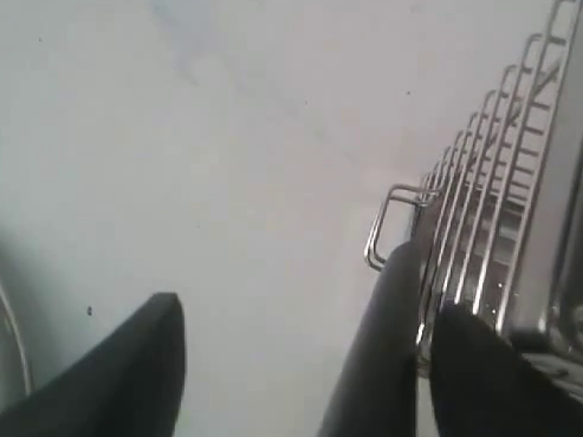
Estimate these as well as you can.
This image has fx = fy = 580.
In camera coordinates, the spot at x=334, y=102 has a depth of 13.0 in.
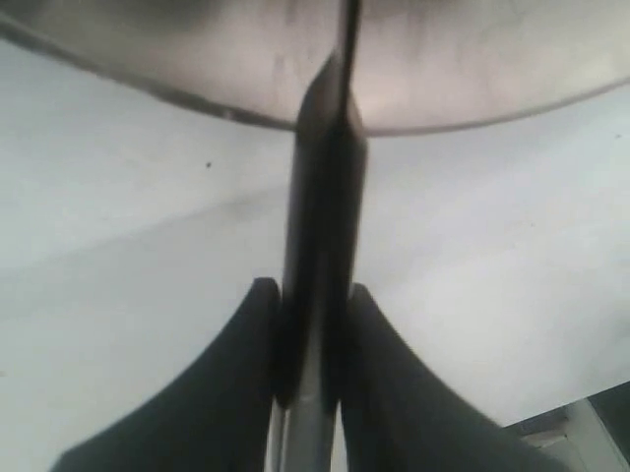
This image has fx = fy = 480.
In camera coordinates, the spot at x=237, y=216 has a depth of 5.6 in.
